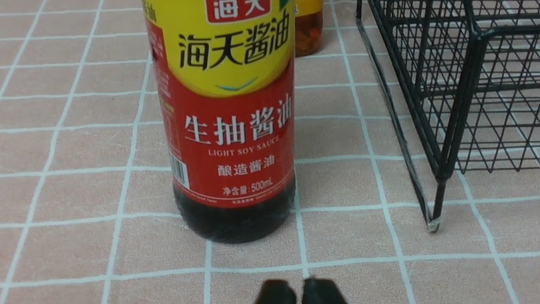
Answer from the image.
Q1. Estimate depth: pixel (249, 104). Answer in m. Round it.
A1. About 0.24 m.

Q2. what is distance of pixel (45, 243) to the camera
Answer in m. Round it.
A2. About 0.31 m.

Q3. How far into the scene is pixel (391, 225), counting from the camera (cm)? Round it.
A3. About 32 cm.

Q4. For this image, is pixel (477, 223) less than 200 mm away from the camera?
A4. No.

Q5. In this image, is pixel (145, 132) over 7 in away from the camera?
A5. Yes.

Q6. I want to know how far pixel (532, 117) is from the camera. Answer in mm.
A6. About 385 mm.

